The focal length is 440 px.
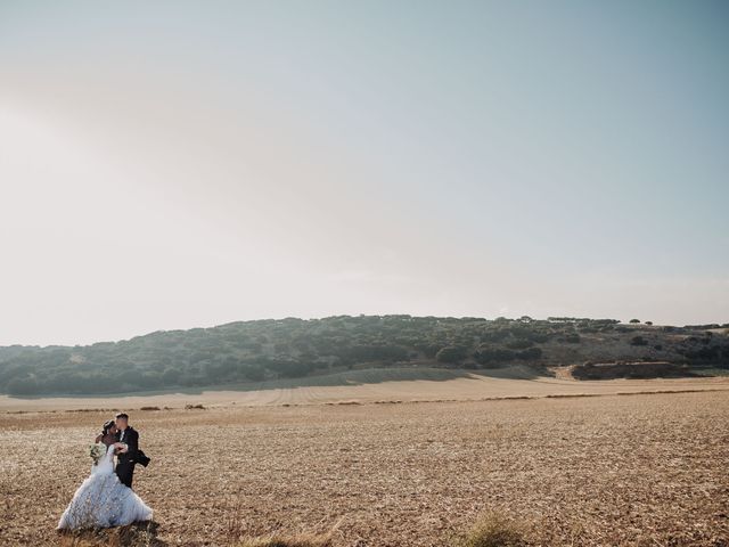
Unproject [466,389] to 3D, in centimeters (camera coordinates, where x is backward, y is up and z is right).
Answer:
(-7569, -1969, 1736)

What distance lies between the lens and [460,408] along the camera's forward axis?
152ft

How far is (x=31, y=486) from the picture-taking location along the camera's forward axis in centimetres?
1623

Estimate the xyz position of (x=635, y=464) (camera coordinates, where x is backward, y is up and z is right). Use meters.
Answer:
(-17.19, -7.38, 10.46)

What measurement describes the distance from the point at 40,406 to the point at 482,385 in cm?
7071

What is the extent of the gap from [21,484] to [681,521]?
21218mm

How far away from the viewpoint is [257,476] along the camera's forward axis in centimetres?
1734

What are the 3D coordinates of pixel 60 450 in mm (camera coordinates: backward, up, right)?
(-24750, -9864, -16905)

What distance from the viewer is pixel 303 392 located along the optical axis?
244ft

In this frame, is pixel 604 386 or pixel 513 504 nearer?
pixel 513 504

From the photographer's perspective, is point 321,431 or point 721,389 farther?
point 721,389

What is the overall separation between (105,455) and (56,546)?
199cm

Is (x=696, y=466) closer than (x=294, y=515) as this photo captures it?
No

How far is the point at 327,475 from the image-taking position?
17.3m

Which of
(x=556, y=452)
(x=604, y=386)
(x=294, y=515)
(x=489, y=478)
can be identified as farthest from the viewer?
(x=604, y=386)

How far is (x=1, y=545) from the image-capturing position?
1027 centimetres

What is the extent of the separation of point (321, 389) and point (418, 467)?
6289 cm

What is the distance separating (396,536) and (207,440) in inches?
811

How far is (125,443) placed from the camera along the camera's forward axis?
11.3m

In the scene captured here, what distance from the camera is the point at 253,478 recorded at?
17.1 meters

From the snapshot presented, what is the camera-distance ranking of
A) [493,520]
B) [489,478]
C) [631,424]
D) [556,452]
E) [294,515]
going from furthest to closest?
[631,424]
[556,452]
[489,478]
[294,515]
[493,520]

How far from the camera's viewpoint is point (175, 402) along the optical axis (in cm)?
6775

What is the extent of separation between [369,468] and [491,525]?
930cm
